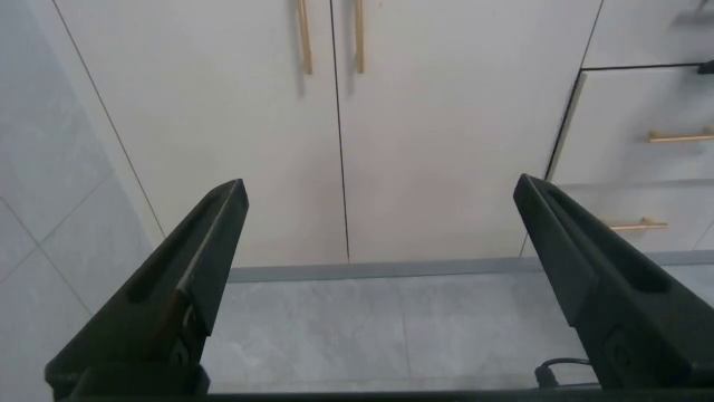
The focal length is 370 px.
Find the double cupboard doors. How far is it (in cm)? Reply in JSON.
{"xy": [335, 134], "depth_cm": 63.4}
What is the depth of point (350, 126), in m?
0.627
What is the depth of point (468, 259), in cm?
86.7
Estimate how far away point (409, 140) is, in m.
0.648
